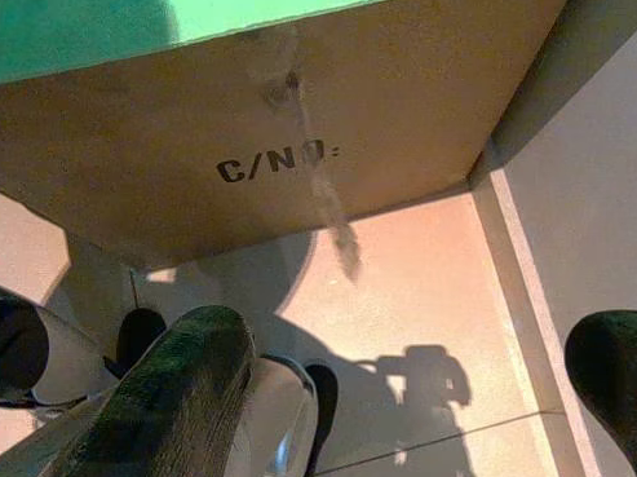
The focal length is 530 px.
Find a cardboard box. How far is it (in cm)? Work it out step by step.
Location: (233, 131)
Edges: (4, 192), (520, 78)
Size in pixels = √((520 − 4)² + (192 − 78)²) = 528 px
True size ≈ 44.7 cm
Depth = focal length × true size / size in pixels = 530 × 44.7 / 528 = 44.9 cm
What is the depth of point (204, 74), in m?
0.33
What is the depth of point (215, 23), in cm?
27.3
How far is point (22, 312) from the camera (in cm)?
39.9
